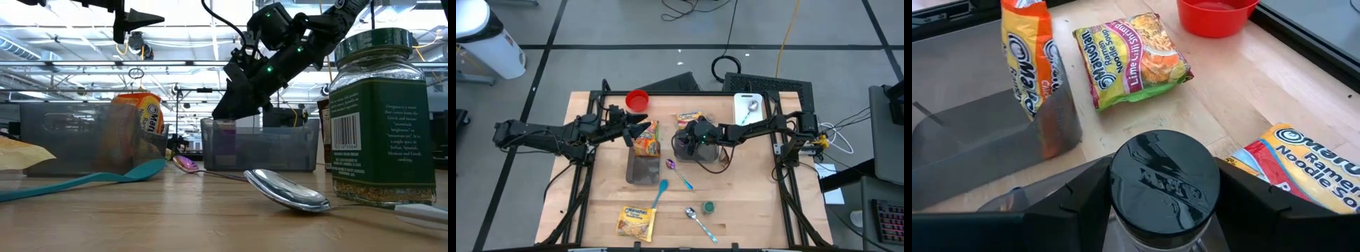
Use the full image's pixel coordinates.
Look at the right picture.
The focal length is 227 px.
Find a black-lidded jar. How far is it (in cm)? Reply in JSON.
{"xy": [1165, 188], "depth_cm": 8.3}
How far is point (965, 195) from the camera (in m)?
0.209
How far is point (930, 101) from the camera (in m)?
0.281
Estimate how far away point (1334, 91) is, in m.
0.254
